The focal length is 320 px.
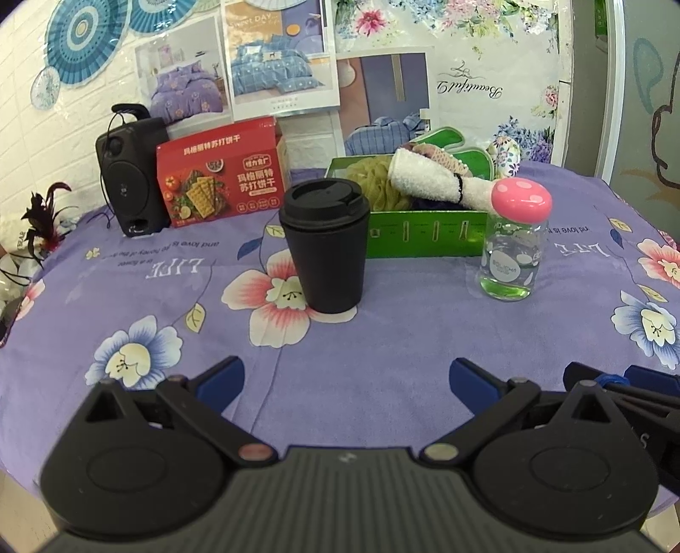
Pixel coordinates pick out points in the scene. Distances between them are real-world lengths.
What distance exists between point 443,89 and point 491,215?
36.9 cm

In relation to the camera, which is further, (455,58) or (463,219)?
(455,58)

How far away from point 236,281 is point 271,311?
0.081 metres

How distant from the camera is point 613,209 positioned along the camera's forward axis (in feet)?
1.529

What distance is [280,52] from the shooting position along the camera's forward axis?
0.457m

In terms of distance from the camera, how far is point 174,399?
0.247ft

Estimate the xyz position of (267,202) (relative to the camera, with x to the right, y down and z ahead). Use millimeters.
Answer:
(-145, -140, 526)

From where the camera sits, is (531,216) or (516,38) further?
(516,38)

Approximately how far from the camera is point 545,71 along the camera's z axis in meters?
0.456

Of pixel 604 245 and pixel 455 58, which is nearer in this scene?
pixel 604 245

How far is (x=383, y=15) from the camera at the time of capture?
42.0 centimetres

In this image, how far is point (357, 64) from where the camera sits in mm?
470

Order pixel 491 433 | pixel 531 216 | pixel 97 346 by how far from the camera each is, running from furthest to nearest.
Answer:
pixel 97 346 > pixel 531 216 > pixel 491 433

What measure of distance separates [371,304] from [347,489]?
29.0 centimetres

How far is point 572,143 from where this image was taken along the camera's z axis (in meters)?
0.564

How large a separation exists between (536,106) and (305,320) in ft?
2.066

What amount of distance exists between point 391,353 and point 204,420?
228 millimetres

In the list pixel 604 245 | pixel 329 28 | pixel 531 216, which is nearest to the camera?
pixel 531 216

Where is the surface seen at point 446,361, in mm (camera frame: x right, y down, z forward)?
(86, 71, 268)

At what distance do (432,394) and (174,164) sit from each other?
0.527 metres

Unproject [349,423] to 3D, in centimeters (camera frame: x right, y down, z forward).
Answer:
(-0.1, 10.8, 22.7)

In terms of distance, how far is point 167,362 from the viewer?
27.9 centimetres

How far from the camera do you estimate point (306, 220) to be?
10.47 inches
